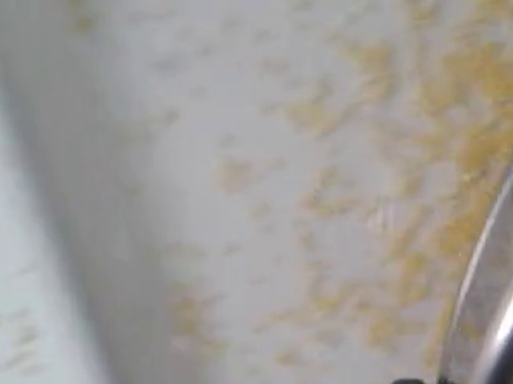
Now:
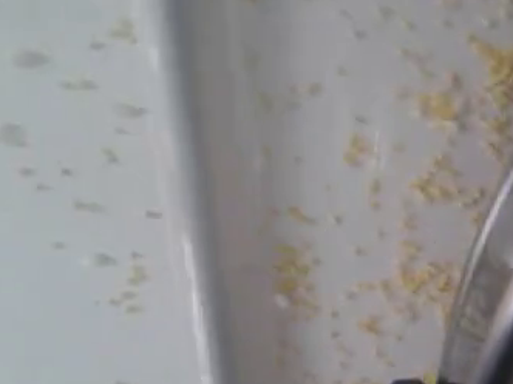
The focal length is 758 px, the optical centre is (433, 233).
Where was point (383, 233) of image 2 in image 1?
[278, 257]
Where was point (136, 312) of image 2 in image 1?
[33, 376]
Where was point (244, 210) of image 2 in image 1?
[121, 255]
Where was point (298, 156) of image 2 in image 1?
[168, 190]
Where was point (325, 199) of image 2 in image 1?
[206, 231]
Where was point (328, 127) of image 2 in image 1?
[193, 155]
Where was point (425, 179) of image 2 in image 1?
[313, 195]
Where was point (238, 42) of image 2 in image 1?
[77, 82]
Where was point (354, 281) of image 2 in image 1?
[256, 312]
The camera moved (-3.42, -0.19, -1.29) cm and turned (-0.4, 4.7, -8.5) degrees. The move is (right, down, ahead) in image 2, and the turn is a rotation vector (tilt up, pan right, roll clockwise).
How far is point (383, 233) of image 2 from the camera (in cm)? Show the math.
Same point in image 1: (278, 257)
Lens distortion: small
Without the rotation = (278, 257) rotated by (0.4, -4.7, 8.5) degrees = (211, 224)
Shift in x = 211 - 383 = -172 px
Pixels from centre = 211 - 433 = -222 px
Depth = (focal length × move right - pixels from centre × move ahead) / shift = (758 × (-3.42) - (-222) × (-1.29)) / (-172) = (-2592.36 - 286.38) / (-172) = -2878.74 / (-172) = 16.7 cm
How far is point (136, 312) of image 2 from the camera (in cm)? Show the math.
Same point in image 1: (33, 376)
Lens distortion: small
Without the rotation = (33, 376) rotated by (0.4, -4.7, 8.5) degrees = (-67, 309)
Shift in x = -67 - 136 = -203 px
Pixels from centre = -67 - 433 = -500 px
Depth = (focal length × move right - pixels from centre × move ahead) / shift = (758 × (-3.42) - (-500) × (-1.29)) / (-203) = (-2592.36 - 645) / (-203) = -3237.36 / (-203) = 15.9 cm
